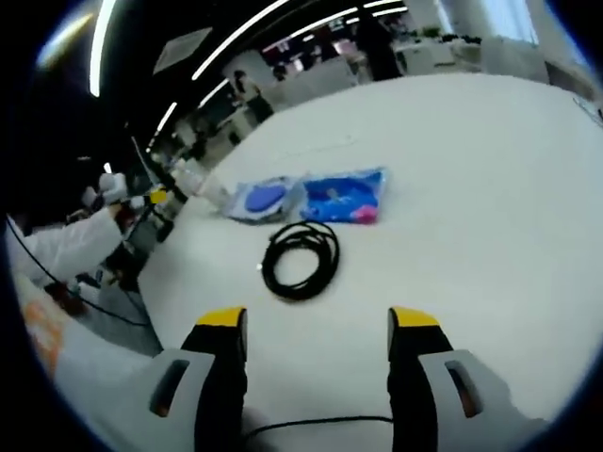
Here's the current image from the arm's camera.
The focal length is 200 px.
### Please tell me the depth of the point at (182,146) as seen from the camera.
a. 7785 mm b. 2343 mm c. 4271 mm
c

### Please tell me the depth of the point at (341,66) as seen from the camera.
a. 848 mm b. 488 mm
a

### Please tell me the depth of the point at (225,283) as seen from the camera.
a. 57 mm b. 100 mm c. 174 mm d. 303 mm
d

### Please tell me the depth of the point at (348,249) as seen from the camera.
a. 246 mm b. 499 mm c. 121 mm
a

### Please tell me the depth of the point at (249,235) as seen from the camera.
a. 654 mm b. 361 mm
b

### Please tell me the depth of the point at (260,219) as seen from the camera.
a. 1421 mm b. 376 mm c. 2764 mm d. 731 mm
b

